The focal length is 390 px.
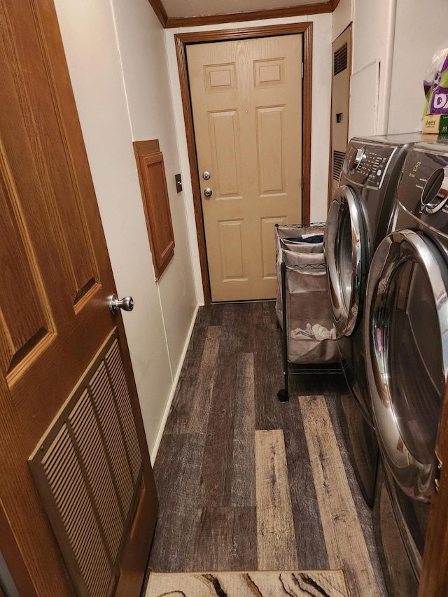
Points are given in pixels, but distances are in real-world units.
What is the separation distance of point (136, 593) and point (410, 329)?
3.66 ft

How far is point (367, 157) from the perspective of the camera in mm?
1209

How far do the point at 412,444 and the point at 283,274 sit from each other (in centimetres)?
109

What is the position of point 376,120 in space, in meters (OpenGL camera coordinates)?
(0.66, 0.77, -1.70)

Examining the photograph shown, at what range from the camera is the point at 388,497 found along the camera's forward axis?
1056 millimetres

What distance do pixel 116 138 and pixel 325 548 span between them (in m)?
1.67

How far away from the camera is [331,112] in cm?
269

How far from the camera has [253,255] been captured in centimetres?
316

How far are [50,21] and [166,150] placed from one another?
160cm

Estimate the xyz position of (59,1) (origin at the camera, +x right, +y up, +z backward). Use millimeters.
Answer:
(-470, 850, -1128)

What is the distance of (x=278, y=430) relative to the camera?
1.88m

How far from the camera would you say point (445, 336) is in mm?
622

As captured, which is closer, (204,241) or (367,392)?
(367,392)

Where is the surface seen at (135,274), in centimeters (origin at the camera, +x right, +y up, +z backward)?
(-37, 10, -167)

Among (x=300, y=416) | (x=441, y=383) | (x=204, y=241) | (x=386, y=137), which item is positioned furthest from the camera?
(x=204, y=241)

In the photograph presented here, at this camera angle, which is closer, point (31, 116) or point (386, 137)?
point (31, 116)

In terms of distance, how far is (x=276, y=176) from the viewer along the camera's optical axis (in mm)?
2934

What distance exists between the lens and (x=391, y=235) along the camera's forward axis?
2.81 ft

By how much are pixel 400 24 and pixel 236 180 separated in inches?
61.2

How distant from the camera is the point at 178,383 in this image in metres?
2.31

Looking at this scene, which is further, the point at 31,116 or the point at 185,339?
the point at 185,339

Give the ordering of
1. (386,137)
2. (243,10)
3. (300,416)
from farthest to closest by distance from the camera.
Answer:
(243,10) > (300,416) > (386,137)

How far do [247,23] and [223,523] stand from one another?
2.87 metres
